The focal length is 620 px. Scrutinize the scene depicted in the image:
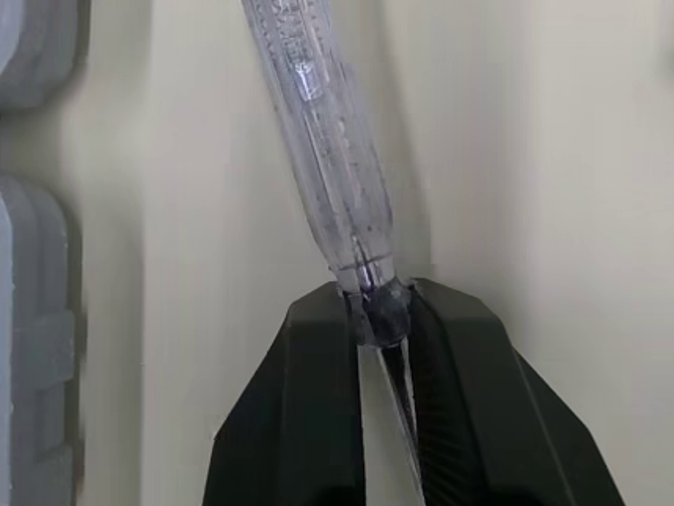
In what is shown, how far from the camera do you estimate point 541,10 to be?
9.8 centimetres

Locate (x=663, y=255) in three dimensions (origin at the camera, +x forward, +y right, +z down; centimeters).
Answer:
(9.5, 5.1, 0.0)

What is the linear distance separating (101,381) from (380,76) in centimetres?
7.6

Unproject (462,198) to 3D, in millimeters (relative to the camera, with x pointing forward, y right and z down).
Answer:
(101, 21, -9)

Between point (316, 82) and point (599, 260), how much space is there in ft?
0.171

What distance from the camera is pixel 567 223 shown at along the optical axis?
0.320 feet

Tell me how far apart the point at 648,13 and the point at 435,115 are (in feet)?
0.119

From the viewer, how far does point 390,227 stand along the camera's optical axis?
0.097 m

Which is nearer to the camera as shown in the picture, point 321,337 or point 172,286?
point 321,337

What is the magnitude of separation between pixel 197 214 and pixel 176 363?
27 mm

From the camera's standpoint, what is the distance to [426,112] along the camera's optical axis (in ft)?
0.335

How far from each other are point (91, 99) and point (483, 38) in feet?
0.236

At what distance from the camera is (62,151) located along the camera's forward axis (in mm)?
116

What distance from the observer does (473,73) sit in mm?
101

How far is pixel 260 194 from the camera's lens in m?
0.108

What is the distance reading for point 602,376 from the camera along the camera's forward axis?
0.097m

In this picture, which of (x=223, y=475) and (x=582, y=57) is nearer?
(x=223, y=475)

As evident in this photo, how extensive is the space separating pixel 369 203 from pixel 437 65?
0.090 feet

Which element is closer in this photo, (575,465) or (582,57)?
(575,465)

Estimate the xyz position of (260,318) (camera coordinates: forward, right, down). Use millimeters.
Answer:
(108, -13, 11)

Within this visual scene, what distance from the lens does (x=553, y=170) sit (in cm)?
9.8
